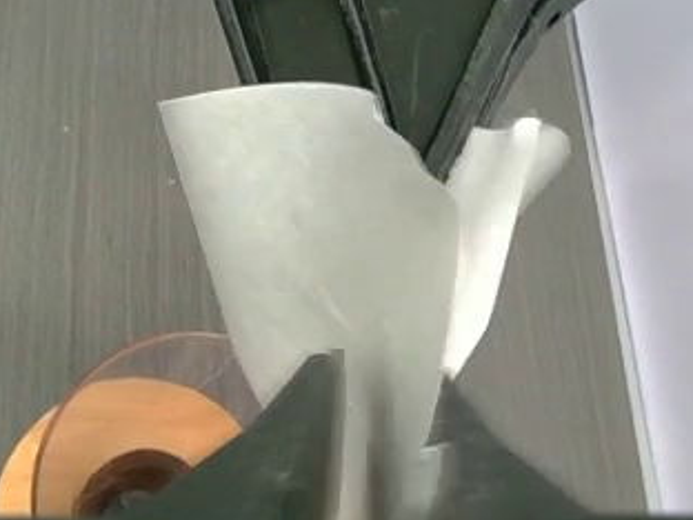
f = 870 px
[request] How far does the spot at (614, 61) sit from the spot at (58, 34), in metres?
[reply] 0.539 metres.
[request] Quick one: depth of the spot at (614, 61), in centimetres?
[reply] 86.2 centimetres.
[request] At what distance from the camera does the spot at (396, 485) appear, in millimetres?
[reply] 142 millimetres.
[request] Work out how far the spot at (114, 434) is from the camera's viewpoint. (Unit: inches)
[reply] 14.2 inches.
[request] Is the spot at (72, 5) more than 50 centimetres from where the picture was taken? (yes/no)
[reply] Yes.
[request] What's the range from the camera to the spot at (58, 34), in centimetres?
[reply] 57.9 centimetres.
